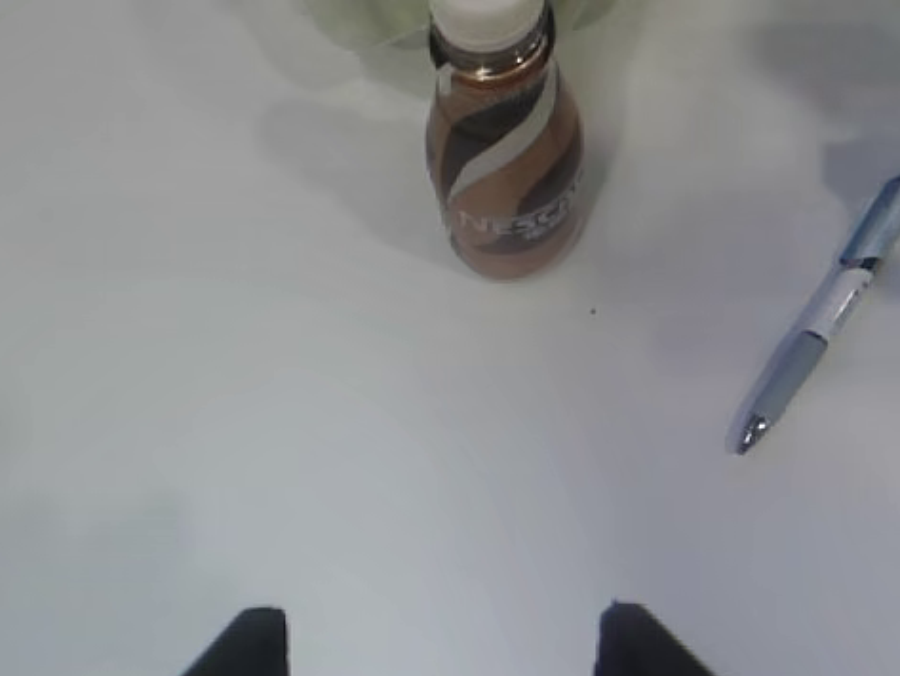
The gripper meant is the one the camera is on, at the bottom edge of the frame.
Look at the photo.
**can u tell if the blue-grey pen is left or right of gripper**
right

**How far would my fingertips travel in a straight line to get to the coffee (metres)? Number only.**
0.226

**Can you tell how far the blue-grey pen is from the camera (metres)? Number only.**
0.374

